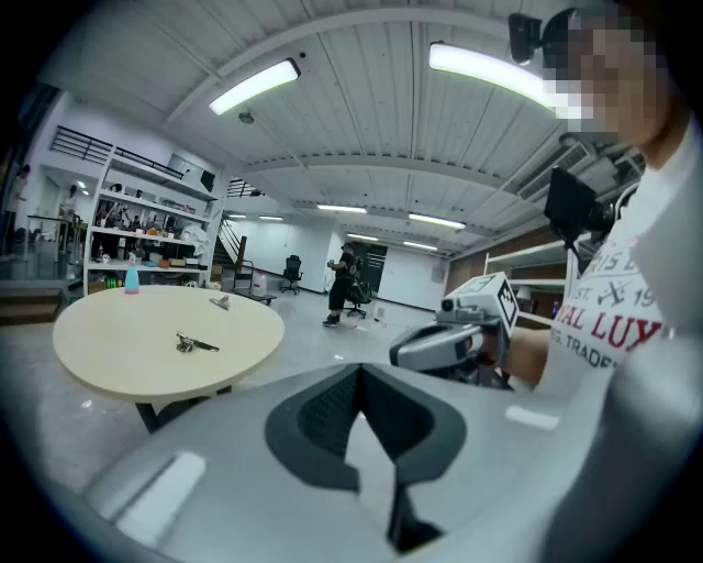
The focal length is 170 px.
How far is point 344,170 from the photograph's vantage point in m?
2.683

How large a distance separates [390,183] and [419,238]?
251.7 centimetres

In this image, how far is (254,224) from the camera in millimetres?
5302

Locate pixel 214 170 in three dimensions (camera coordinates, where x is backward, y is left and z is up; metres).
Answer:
(-2.227, 2.607, 2.095)

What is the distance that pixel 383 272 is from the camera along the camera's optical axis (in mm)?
5191

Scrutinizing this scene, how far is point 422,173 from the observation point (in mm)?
2040

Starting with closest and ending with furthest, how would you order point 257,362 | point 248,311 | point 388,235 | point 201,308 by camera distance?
1. point 257,362
2. point 201,308
3. point 248,311
4. point 388,235

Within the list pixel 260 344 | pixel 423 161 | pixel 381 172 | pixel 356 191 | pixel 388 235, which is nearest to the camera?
pixel 260 344

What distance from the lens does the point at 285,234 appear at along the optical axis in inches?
204.71

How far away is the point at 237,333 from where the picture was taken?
1.728ft

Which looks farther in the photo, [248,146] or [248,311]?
[248,146]

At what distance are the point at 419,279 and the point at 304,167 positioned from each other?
430.3 cm

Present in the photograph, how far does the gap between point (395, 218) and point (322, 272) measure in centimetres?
268.9

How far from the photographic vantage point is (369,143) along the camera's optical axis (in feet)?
6.218

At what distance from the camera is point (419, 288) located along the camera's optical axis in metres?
5.023

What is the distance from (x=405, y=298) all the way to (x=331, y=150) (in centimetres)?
441.3

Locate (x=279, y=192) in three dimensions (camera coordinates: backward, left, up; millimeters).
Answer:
(-3872, 1948, 2360)

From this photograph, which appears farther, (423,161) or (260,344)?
(423,161)

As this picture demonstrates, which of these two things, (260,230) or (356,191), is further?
(260,230)

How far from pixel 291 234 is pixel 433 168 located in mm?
4520

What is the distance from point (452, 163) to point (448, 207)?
4.709 feet

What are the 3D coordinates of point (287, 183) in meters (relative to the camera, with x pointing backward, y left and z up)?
(-3.350, 1.522, 2.287)

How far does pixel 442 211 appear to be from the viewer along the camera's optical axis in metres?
3.415
